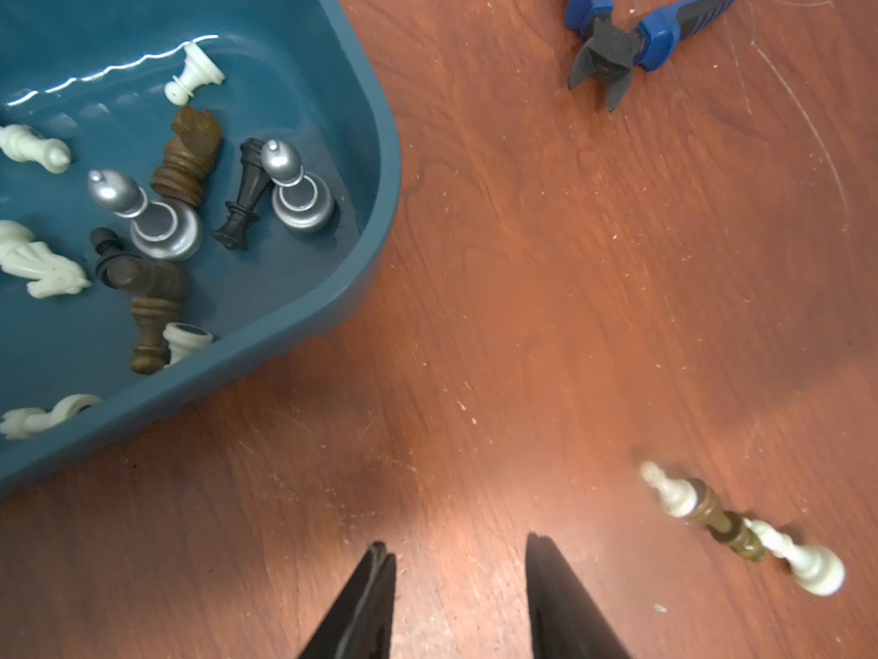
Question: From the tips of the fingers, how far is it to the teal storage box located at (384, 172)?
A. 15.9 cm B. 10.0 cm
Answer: B

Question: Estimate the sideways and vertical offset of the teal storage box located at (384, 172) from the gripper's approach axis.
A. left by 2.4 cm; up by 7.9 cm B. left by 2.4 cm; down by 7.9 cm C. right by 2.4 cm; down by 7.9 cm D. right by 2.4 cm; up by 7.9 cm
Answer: A

